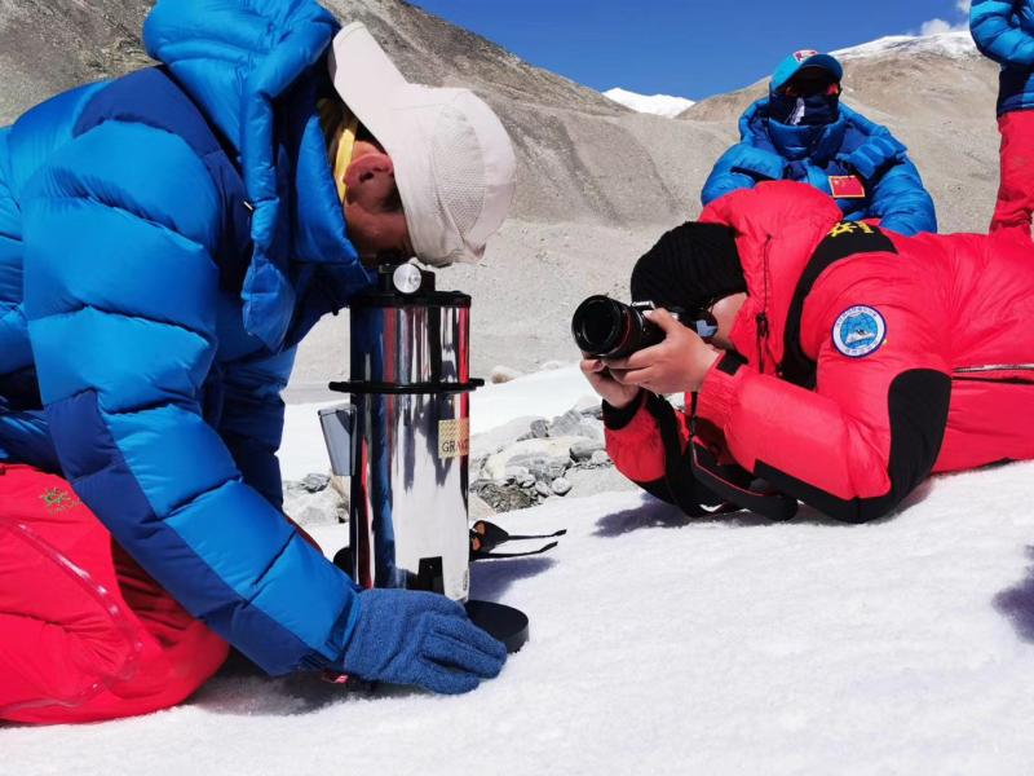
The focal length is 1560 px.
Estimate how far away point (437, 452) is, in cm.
189.0
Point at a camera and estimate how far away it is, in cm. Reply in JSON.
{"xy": [614, 327], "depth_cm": 205.7}
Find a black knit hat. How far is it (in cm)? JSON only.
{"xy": [689, 268], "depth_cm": 227.6}
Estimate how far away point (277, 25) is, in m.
1.73
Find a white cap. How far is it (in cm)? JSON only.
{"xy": [431, 149], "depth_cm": 173.2}
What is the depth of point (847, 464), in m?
2.05
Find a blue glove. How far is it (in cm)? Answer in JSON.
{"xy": [420, 643], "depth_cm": 169.8}
